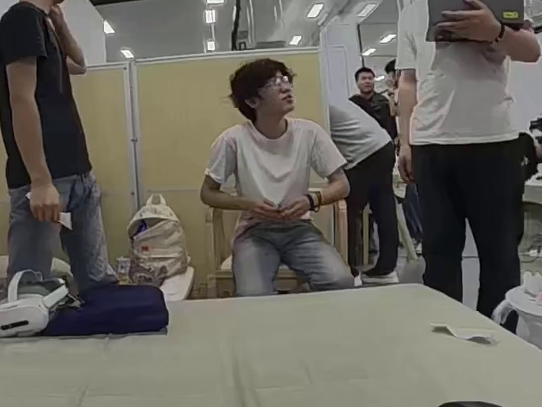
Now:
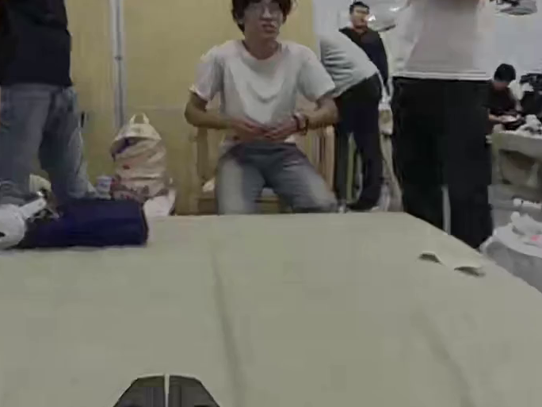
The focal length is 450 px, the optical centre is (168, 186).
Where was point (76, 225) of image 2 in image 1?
[98, 313]
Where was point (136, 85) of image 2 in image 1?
[152, 166]
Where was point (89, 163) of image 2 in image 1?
[109, 246]
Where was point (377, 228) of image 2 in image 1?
[390, 304]
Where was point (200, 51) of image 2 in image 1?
[212, 136]
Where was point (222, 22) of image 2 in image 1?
[228, 106]
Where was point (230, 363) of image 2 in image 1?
out of view
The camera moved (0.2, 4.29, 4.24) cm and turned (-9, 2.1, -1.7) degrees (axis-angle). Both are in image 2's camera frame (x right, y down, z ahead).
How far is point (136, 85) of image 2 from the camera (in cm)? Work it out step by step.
Match in image 1: (152, 166)
Lens distortion: small
With the camera's turn undone = (152, 166) rotated by (9, -2.1, 1.7) degrees = (137, 93)
Shift in y = 93 - 85 = 8 px, too small to triangulate
Depth: about 223.0 cm
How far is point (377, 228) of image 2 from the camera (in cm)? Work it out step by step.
Match in image 1: (390, 304)
Lens distortion: too large to triangulate
Depth: about 107.3 cm
